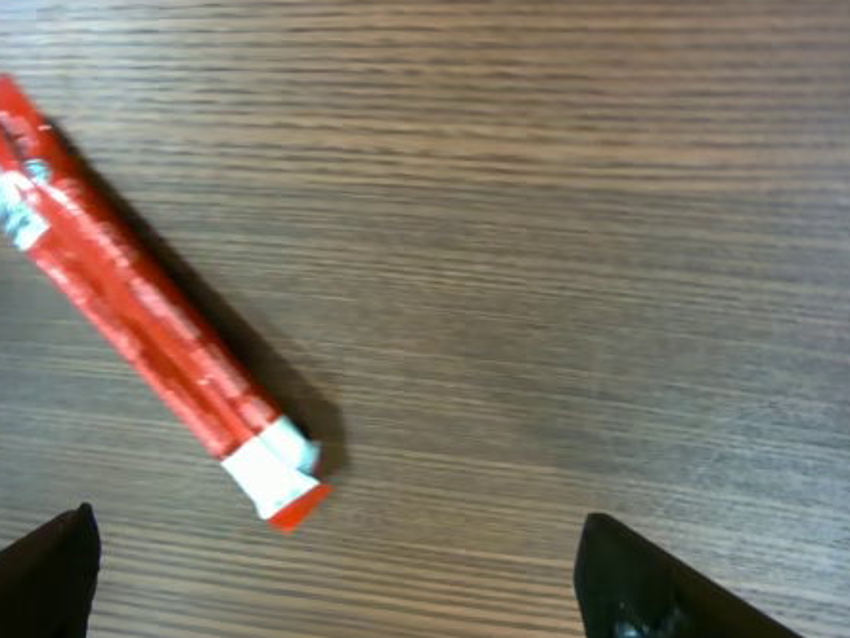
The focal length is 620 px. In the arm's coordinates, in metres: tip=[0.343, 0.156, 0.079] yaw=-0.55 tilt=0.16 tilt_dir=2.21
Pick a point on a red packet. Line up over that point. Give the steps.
Red packet: pixel (8, 159)
Going straight down, the gripper lands at: (385, 325)
Error right in the image ≈ -0.105 m
Error up in the image ≈ 0.045 m
Image right, in the arm's axes = (cos(yaw), sin(yaw)) = (cos(-0.55), sin(-0.55)) = (0.853, -0.523)
Image up, in the arm's axes = (-sin(yaw), cos(yaw)) = (0.523, 0.853)
Move = error right × image right + error up × image up = -0.105 × (0.853, -0.523) + 0.045 × (0.523, 0.853) = (-0.066, 0.093) m
New position = tip + move = (0.343, 0.156) + (-0.066, 0.093) = (0.277, 0.249) m
Length of the move = √((-0.066)² + 0.093²) = 0.114 m
Lined up before moving (within 0.02 m)? 0.114 ≥ 0.02, so no
